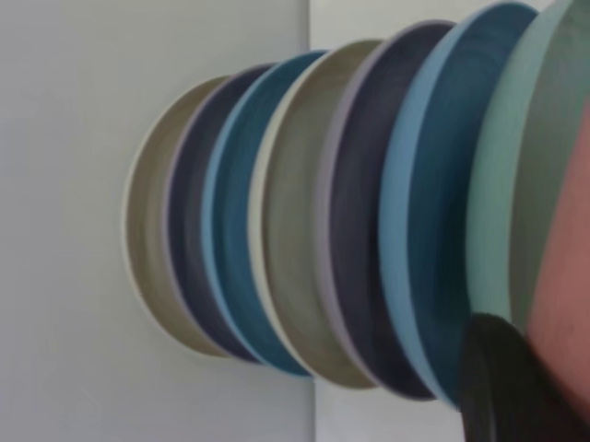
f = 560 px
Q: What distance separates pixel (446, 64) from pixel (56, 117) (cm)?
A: Pixel (446, 64) and pixel (56, 117) are 23.1 cm apart.
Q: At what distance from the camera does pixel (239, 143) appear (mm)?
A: Pixel (239, 143) lies at roughly 290 mm from the camera.
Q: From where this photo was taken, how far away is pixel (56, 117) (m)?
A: Pixel (56, 117) sits 0.336 m from the camera.
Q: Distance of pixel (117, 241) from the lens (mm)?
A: In camera coordinates, pixel (117, 241) has a depth of 361 mm.
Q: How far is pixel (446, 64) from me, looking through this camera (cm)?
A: In camera coordinates, pixel (446, 64) has a depth of 22.0 cm.
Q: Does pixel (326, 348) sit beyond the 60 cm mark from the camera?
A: No.
